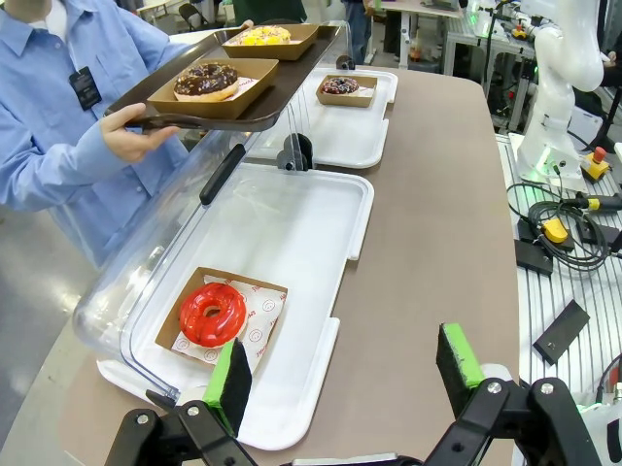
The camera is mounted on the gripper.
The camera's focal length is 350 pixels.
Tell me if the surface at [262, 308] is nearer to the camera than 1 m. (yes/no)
yes
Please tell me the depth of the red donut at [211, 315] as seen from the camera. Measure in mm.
approx. 446 mm
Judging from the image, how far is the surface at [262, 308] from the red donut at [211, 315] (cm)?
approx. 7.1 cm
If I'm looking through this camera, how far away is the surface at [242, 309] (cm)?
approx. 44.4 cm
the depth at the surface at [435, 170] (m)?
approx. 0.651 m
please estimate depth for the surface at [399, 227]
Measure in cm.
approx. 56.1 cm
